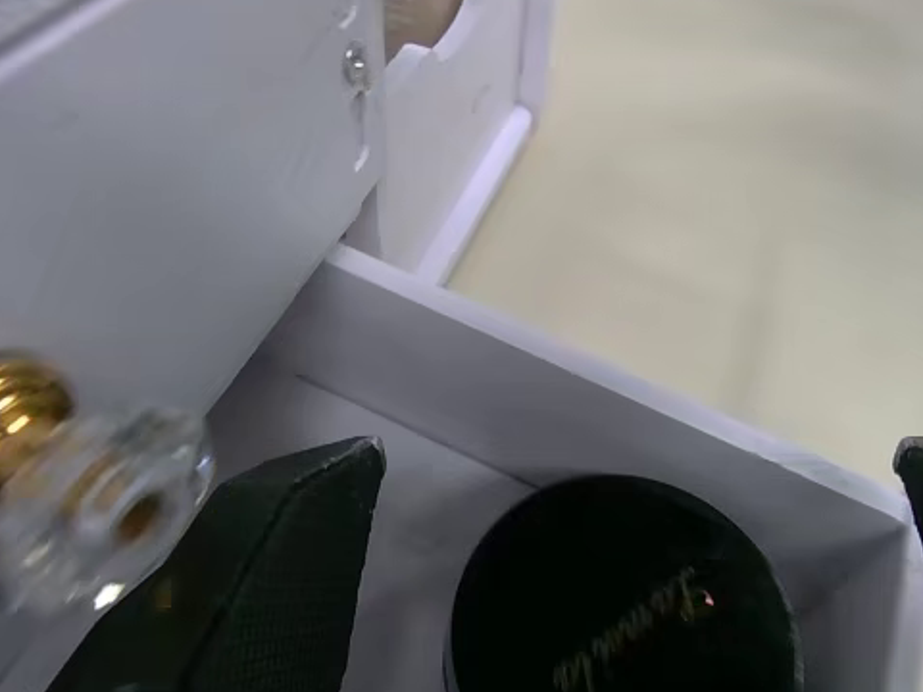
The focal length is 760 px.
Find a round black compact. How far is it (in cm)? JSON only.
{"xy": [623, 664], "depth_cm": 10.0}
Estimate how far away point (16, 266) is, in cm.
6.3
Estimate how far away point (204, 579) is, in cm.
6.2
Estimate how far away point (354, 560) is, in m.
0.087
